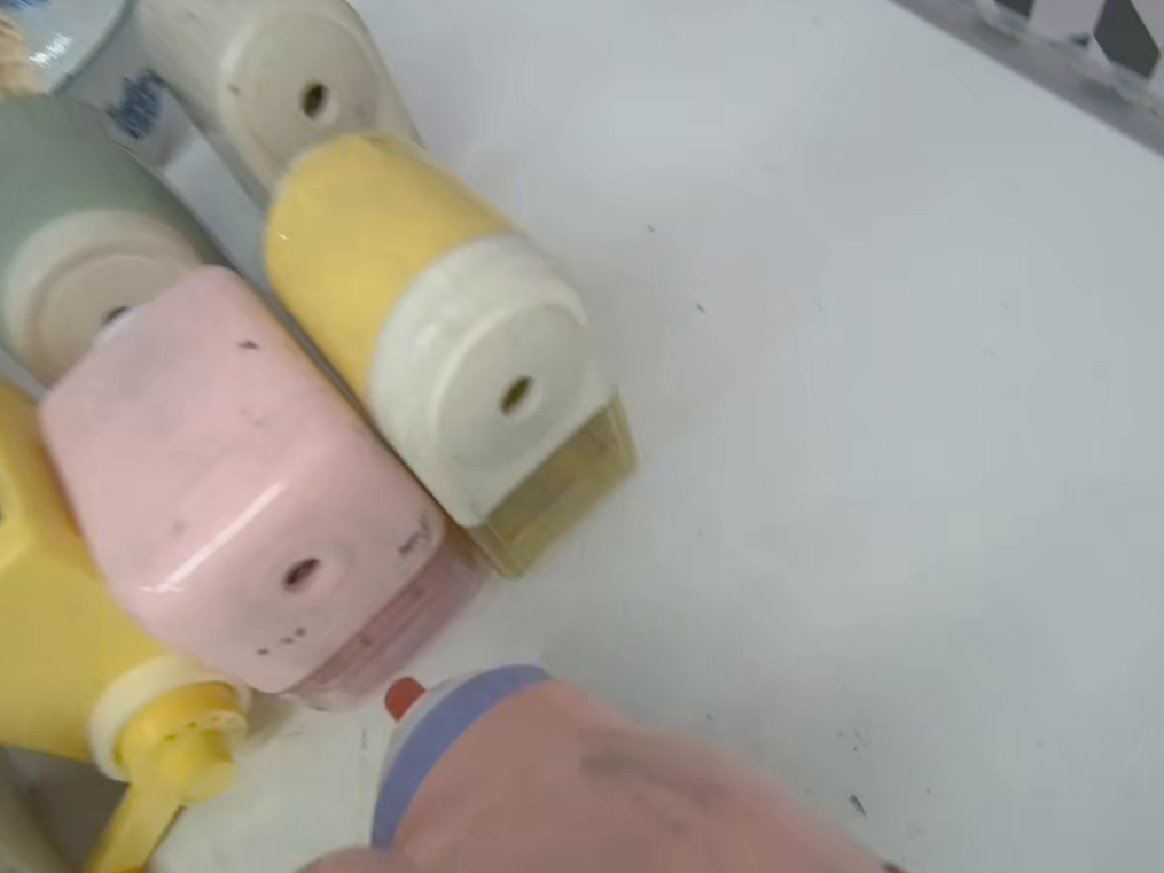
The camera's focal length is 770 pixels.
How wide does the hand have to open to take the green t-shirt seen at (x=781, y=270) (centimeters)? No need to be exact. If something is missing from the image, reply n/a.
n/a
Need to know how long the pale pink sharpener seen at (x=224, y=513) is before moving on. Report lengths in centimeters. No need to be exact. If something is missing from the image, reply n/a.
about 10 cm
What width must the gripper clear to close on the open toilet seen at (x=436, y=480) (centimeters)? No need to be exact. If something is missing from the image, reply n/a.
n/a
